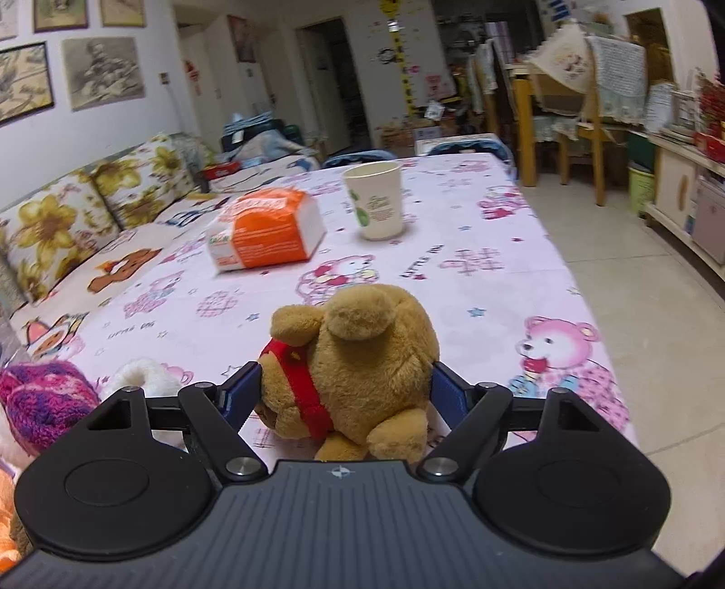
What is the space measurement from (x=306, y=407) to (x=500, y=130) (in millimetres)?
2403

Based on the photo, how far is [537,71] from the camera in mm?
1276

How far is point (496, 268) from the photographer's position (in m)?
0.305

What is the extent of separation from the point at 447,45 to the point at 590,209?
12.253 ft

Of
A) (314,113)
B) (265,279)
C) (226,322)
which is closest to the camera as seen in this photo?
(226,322)

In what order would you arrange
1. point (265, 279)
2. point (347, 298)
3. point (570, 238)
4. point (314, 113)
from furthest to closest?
1. point (314, 113)
2. point (570, 238)
3. point (265, 279)
4. point (347, 298)

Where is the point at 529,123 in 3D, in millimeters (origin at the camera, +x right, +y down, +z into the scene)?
(1098, -955, 1597)

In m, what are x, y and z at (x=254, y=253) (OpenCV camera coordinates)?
(-0.107, -0.040, 0.401)

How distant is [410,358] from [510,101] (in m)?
2.097

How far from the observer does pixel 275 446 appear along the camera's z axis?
17.3 centimetres

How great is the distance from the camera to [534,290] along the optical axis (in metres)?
0.261

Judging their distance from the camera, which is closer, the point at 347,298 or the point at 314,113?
the point at 347,298

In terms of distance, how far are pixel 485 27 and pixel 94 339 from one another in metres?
5.335

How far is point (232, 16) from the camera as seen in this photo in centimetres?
236.3

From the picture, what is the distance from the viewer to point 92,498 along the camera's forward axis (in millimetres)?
42

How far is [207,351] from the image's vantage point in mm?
291

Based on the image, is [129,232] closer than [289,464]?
No

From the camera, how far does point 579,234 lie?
1180mm

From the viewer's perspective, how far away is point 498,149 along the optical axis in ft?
2.663

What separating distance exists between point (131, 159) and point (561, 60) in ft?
6.945

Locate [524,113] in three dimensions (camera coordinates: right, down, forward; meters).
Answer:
(1.057, -1.010, 1.572)

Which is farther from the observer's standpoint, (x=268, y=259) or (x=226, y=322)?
(x=268, y=259)

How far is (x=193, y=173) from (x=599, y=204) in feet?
7.320
